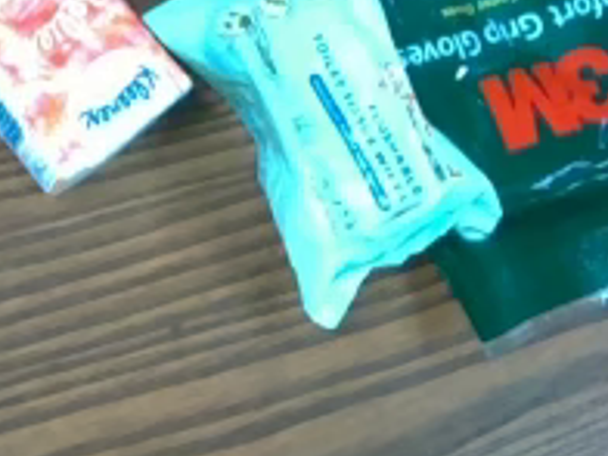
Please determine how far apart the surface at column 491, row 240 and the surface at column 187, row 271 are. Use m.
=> Best guess: 0.107 m.
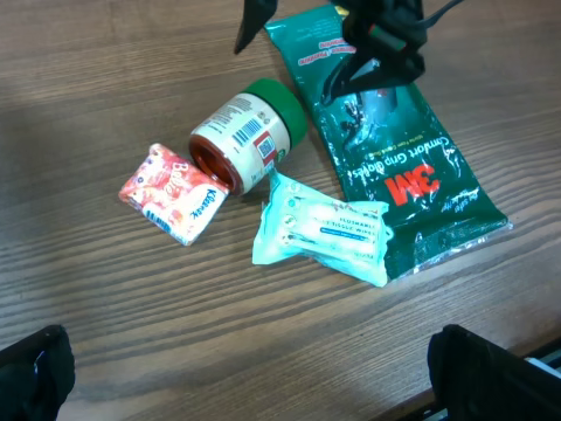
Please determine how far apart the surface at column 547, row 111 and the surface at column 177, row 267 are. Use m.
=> Best guess: 0.463 m.
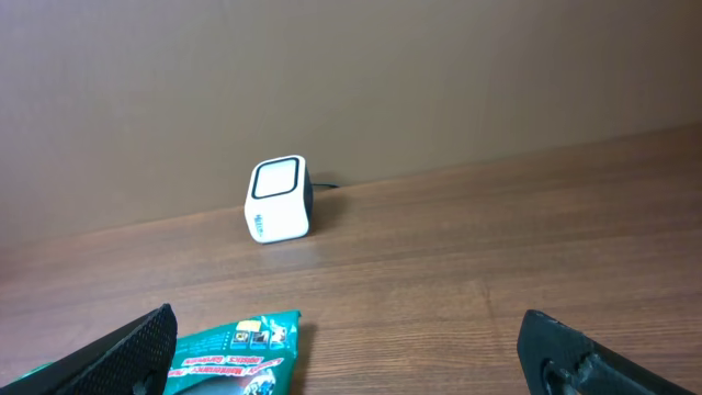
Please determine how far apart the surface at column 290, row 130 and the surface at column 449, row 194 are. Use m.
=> Best guess: 0.282 m.
